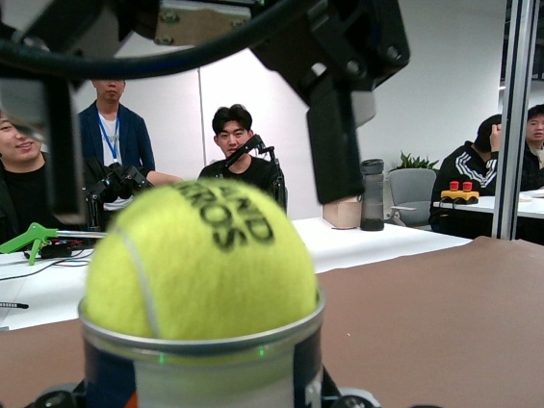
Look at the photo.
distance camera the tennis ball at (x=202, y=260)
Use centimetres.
8.8 centimetres

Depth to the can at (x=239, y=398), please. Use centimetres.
8.8 centimetres

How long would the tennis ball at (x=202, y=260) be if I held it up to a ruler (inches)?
2.3 inches

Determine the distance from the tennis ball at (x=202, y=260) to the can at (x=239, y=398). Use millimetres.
34 millimetres

